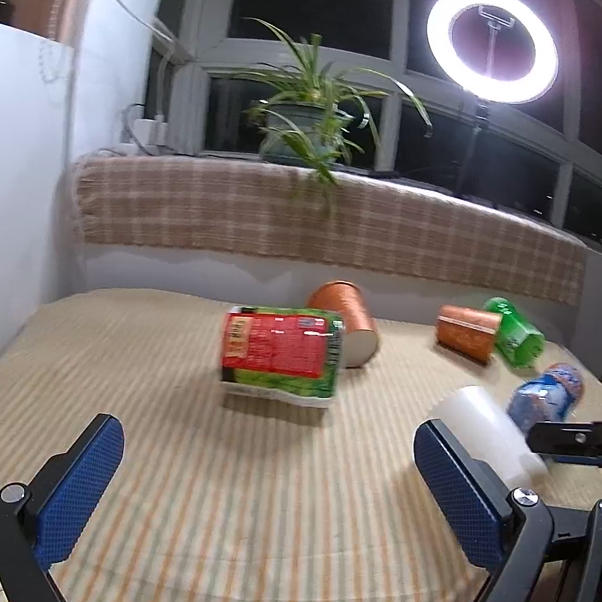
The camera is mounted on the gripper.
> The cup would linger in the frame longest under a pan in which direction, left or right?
Right.
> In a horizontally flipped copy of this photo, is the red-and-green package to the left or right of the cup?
Right.
